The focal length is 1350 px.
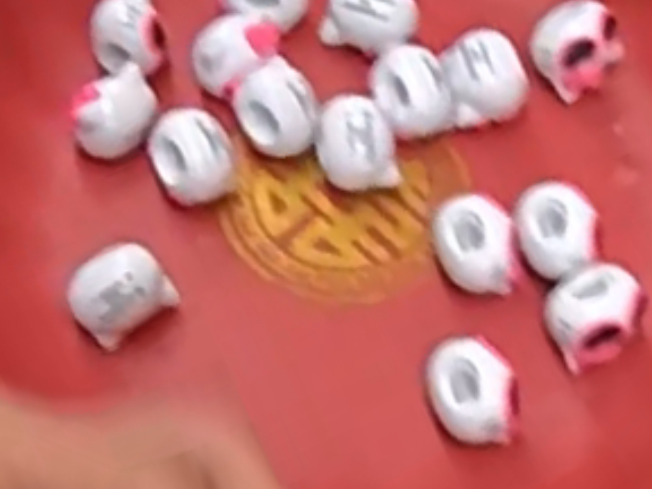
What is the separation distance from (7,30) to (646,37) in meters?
0.186

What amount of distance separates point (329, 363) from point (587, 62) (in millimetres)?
116

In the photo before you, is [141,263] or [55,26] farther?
[55,26]

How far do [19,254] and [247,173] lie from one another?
0.226 feet

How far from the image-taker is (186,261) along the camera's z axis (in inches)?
14.83

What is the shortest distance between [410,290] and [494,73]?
0.068 meters

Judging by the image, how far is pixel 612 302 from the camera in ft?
1.148

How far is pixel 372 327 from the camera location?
367 mm

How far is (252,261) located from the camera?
1.235ft

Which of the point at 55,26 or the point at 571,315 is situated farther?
the point at 55,26

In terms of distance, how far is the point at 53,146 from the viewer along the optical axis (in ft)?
1.276

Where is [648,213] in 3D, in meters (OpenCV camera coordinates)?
(0.090, -0.008, 0.385)

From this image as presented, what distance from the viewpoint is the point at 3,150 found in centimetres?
37.5

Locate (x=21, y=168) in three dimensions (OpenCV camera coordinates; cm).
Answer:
(-8.6, -2.2, 38.0)

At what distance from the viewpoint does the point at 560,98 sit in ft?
1.326

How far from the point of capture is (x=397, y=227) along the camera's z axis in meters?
0.383

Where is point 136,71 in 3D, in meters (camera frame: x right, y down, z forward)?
(-0.053, -0.049, 0.381)

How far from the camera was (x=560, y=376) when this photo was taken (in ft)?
1.184

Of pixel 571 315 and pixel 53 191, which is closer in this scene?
pixel 571 315

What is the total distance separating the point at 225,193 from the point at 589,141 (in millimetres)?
109

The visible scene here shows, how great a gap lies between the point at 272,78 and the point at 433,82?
1.81 inches
